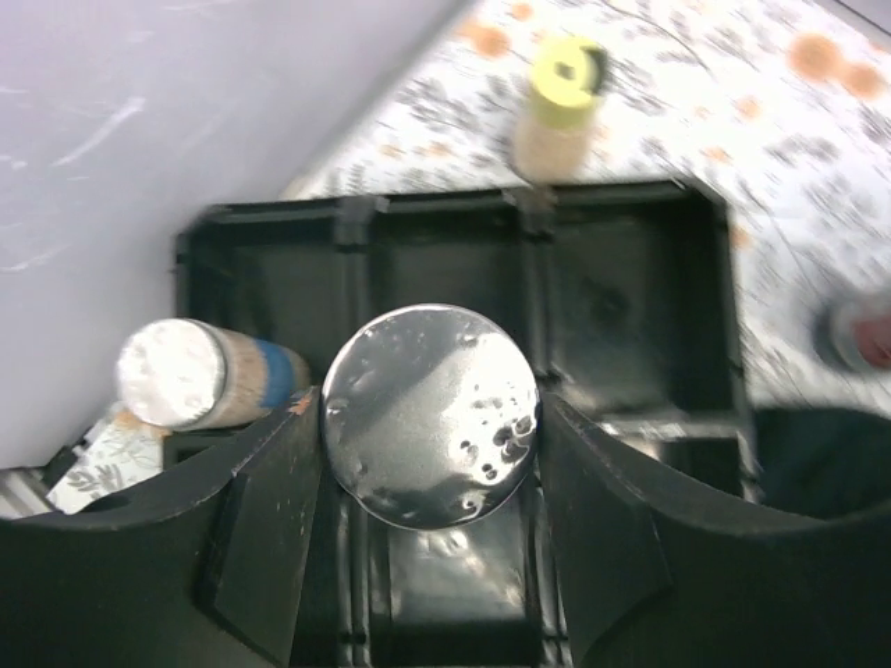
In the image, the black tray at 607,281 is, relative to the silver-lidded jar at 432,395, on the right.
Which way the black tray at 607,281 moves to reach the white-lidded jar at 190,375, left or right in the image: left.
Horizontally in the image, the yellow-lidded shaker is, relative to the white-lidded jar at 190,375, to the right.
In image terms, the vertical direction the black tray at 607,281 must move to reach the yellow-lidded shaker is up.
